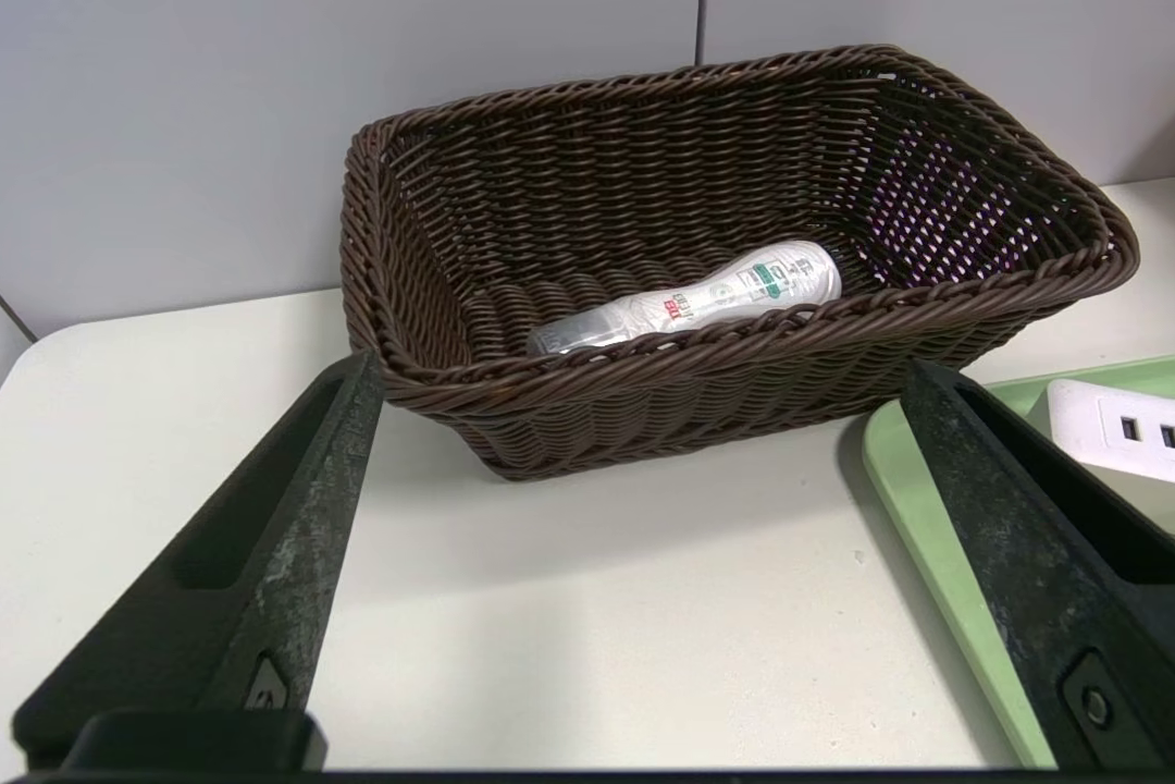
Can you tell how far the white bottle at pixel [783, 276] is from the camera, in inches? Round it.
13 inches
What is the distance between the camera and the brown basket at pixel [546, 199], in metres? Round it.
0.38 metres
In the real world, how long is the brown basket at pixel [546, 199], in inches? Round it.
12 inches
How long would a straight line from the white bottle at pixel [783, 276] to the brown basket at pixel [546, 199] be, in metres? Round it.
0.13 metres
